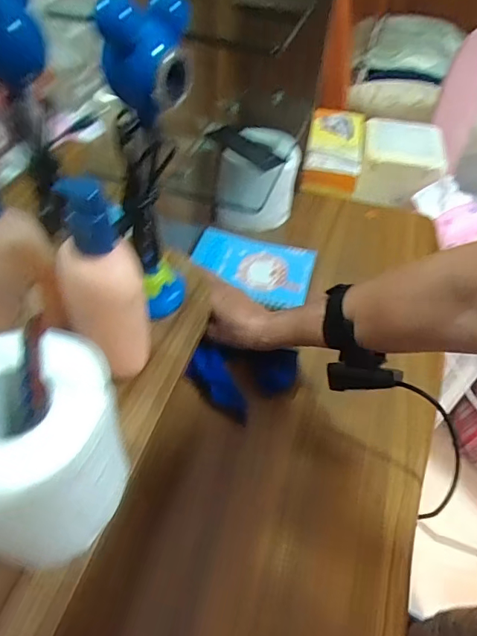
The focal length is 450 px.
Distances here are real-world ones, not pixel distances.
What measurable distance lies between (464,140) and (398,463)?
0.932 m

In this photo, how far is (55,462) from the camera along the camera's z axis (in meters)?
0.228

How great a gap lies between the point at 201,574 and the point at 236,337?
26.8 cm

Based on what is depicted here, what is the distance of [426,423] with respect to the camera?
19.66 inches

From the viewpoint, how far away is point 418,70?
4.716 feet

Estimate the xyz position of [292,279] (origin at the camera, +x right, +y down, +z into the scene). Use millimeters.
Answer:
(76, -55, 641)

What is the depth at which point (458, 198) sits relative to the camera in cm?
82.3

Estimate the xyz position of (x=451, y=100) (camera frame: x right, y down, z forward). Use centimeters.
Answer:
(45.6, -46.5, 96.8)

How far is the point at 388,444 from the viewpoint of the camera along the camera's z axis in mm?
496

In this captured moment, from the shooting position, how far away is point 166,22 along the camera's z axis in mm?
277

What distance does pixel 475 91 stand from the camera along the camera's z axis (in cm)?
95.2

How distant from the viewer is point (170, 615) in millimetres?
485

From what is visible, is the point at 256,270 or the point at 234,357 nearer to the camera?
the point at 234,357

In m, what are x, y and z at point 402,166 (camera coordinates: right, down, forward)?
(0.295, -0.272, 0.810)

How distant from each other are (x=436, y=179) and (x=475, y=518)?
0.856m

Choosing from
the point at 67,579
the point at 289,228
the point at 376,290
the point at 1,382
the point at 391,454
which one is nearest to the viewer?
the point at 1,382

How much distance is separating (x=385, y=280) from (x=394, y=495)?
0.742 ft

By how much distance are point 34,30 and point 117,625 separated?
536mm

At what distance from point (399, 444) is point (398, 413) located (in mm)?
36

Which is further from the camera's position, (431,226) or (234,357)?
(431,226)

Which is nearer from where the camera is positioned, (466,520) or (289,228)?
(289,228)

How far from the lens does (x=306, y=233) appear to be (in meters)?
0.732

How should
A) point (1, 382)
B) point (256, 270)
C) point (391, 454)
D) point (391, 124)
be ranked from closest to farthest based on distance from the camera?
point (1, 382)
point (391, 454)
point (256, 270)
point (391, 124)
